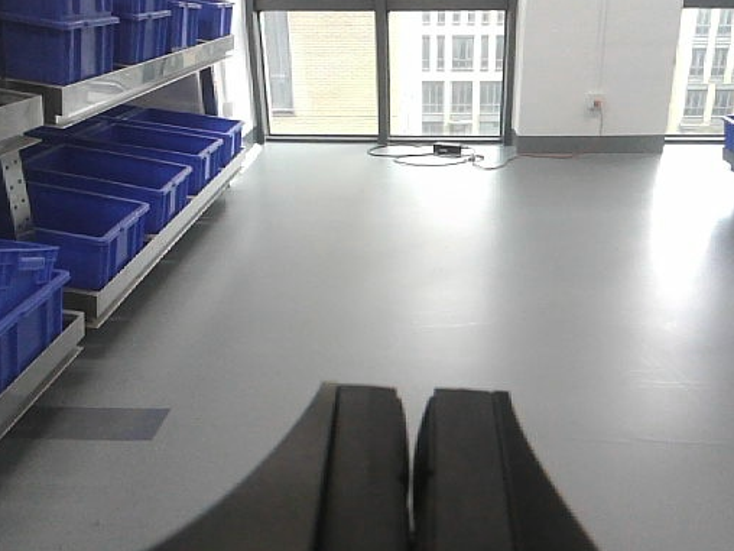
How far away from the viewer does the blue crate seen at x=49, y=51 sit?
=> Approximately 173.6 cm.
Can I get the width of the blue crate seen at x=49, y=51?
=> The blue crate seen at x=49, y=51: about 14.7 cm.
